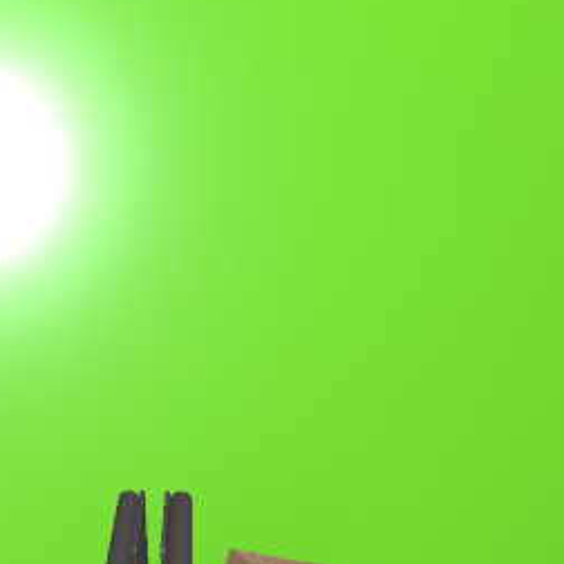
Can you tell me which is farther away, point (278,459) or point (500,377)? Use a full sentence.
For point (278,459) versus point (500,377), the deeper object is point (500,377).
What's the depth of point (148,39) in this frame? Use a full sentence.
In this image, the depth of point (148,39) is roughly 162 millimeters.
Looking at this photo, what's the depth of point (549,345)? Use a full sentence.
Relative to the camera, point (549,345) sits at a depth of 215 millimeters.
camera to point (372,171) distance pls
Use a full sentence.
The distance between the camera and point (372,171) comes out to 188 millimeters.
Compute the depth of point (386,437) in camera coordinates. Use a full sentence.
Point (386,437) is at a depth of 181 millimeters.
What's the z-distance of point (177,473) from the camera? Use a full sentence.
From the lens, point (177,473) is about 154 millimeters away.
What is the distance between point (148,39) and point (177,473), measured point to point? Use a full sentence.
The actual distance between point (148,39) and point (177,473) is close to 119 millimeters.
